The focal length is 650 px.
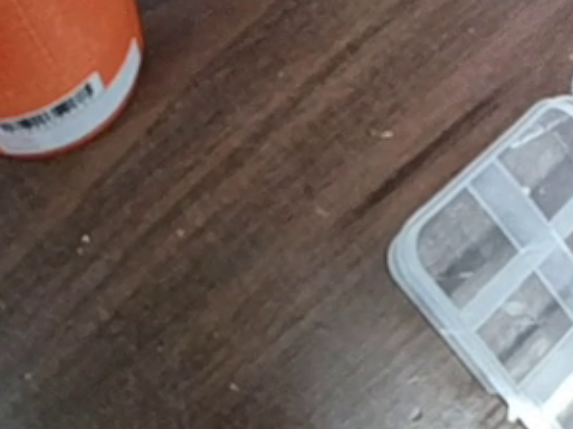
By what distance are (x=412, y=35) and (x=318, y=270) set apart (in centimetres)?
6.9

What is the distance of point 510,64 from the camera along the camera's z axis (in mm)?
170

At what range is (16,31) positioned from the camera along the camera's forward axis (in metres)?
0.09

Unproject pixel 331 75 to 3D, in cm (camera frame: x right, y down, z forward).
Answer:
(1.1, -3.5, 16.3)

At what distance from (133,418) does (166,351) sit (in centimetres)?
1.8

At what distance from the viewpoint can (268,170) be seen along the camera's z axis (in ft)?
0.52

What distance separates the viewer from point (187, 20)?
0.532 feet

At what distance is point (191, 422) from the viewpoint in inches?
5.67

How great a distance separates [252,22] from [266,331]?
0.08m

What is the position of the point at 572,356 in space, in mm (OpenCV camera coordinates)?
(71, 34, 148)

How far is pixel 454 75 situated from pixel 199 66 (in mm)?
67

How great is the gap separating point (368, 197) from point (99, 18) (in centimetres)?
7.8

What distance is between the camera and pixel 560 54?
173mm

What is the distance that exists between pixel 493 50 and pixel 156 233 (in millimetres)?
103

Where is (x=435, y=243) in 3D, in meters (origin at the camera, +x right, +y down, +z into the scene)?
(0.035, 0.006, 0.151)

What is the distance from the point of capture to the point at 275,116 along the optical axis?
0.16m

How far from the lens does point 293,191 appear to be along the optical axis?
0.16 m

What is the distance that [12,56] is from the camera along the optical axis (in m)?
0.10
